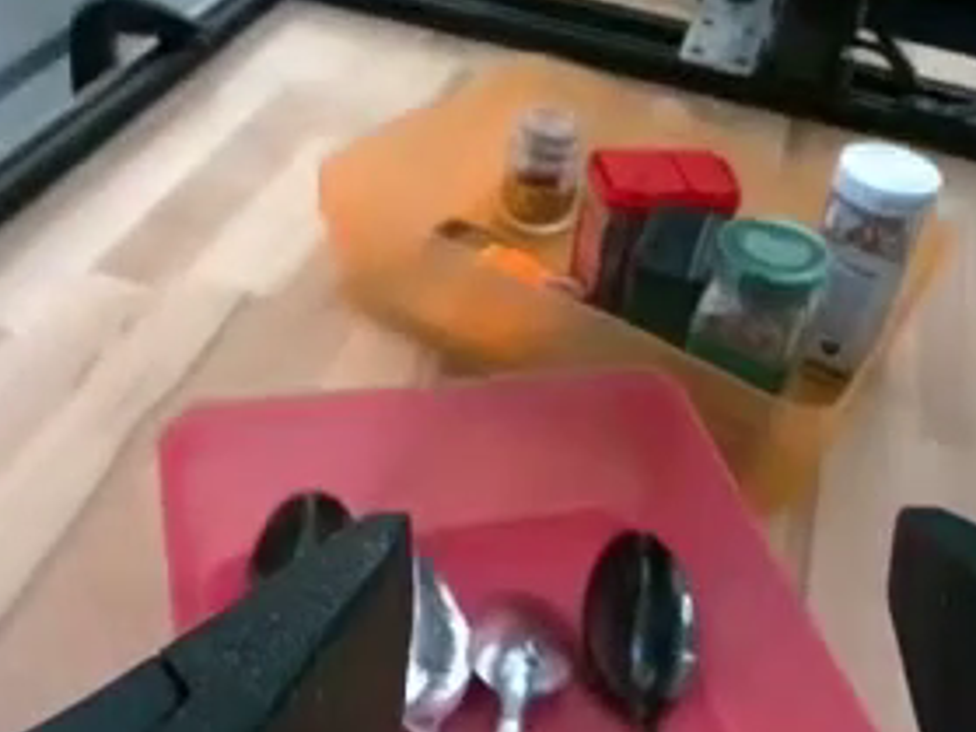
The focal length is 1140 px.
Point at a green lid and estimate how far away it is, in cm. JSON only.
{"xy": [774, 257], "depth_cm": 42.5}
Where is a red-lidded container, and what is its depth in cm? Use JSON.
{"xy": [641, 183], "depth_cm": 50.5}
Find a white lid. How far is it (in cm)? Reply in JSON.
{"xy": [883, 176], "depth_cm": 49.3}
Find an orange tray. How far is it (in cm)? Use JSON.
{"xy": [411, 176], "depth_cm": 56.8}
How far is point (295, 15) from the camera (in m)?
0.782
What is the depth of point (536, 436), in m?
0.434
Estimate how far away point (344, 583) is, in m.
0.087
